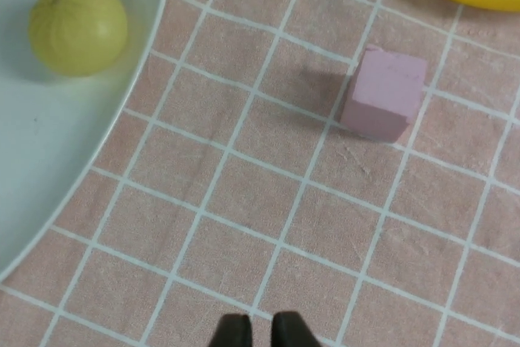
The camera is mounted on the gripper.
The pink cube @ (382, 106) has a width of 0.037 m.
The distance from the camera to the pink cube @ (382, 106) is 0.288 m.
